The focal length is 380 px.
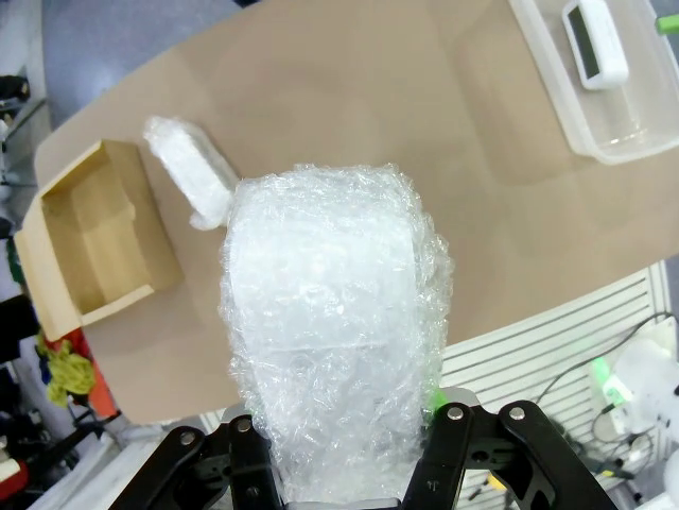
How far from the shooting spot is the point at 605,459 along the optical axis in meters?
0.656

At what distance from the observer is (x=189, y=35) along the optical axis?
1402mm

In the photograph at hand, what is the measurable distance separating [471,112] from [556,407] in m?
0.603

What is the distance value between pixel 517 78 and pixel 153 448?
6.738ft

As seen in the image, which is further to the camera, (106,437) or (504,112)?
(106,437)

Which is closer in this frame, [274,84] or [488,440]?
[488,440]

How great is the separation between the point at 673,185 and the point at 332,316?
2.183 ft

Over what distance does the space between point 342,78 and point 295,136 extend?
10.8cm

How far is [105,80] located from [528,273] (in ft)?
6.363

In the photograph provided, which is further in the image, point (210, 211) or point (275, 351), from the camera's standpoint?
point (210, 211)

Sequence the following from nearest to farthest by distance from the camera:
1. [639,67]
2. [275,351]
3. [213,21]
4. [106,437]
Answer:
[275,351], [639,67], [213,21], [106,437]

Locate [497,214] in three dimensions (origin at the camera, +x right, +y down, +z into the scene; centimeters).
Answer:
(21.4, -6.7, 50.8)

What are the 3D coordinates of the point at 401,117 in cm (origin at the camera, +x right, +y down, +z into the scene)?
(8.0, -20.0, 50.4)

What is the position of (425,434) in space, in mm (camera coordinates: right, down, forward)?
(24, 51, 105)

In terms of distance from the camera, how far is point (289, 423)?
102mm

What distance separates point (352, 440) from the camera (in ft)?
0.341

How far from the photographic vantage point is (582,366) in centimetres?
65.3

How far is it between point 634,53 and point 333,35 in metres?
0.464

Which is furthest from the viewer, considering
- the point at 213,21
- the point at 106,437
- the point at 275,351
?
the point at 106,437

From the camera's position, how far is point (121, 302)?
501 millimetres

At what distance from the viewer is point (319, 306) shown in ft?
0.306

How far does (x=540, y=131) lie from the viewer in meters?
0.480

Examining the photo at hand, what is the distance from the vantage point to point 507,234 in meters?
0.510
